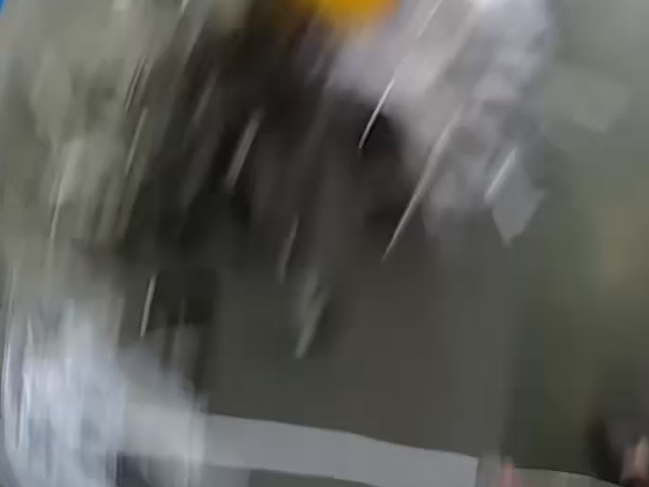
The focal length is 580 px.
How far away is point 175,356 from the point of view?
589 mm

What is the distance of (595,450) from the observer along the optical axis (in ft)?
3.49

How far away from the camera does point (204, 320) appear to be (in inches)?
22.60

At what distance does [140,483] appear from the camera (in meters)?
0.61

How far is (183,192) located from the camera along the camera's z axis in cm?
47.7

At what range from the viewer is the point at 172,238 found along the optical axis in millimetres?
557

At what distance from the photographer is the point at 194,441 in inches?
22.94
